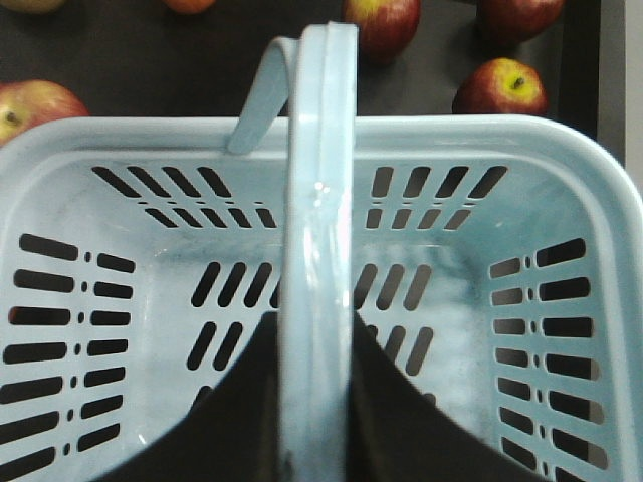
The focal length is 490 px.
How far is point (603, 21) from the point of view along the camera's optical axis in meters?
0.448

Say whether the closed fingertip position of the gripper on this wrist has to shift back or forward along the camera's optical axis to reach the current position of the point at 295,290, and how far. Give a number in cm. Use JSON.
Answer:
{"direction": "back", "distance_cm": 3.0}

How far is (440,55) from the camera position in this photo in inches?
20.64

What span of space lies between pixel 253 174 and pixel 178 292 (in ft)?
0.454

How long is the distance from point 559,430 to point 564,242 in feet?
0.306

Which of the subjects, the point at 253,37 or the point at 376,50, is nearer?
the point at 376,50

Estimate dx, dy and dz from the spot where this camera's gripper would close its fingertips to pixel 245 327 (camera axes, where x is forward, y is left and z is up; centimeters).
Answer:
(21.1, 4.5, -4.1)

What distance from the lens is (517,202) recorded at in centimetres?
24.5

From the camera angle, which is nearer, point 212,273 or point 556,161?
point 556,161

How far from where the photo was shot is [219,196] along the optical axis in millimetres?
277

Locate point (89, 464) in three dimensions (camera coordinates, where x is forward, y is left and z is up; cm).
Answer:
(27.8, 12.3, -13.4)

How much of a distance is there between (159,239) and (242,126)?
6.65 inches

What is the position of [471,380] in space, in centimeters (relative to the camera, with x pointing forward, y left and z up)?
(31.5, -9.9, -9.9)

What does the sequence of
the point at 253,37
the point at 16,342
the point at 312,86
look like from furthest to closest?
the point at 253,37, the point at 16,342, the point at 312,86

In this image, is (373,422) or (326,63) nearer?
(373,422)

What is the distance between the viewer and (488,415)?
0.309m

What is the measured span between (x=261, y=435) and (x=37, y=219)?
212 millimetres

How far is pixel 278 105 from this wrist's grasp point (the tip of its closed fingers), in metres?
0.088

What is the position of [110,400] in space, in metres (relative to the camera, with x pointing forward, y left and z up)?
(0.305, 0.123, -0.108)

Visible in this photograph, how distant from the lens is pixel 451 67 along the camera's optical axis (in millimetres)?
519

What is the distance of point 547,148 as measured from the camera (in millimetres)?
207

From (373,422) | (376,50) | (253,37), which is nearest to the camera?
(373,422)

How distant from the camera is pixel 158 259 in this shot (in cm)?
34.5

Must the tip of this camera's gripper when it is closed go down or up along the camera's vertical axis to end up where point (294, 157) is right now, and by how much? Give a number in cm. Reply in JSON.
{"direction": "up", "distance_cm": 4.3}

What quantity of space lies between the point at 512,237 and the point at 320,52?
0.668 ft

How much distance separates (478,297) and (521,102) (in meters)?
0.182

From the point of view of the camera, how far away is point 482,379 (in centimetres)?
31.4
